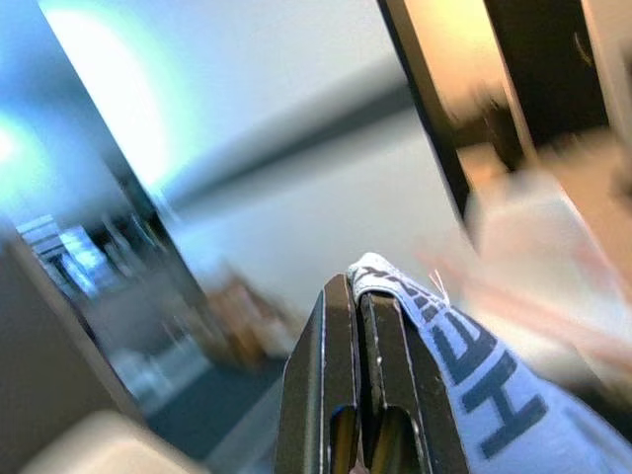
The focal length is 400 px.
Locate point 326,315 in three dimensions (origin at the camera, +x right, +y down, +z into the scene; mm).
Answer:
(1, 16, 82)

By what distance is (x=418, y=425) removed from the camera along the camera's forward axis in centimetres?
6.4

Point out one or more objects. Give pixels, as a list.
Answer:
- printed collar [473,375]

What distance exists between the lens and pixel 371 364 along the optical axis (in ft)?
0.240

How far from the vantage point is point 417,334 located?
0.265 feet

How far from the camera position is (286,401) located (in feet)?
0.231

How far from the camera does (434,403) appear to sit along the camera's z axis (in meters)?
0.067

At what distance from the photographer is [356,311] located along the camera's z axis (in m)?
0.083

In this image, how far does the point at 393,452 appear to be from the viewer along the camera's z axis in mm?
67

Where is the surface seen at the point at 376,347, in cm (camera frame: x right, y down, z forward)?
(1.1, 2.1, 7.5)

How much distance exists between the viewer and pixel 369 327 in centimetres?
7.9
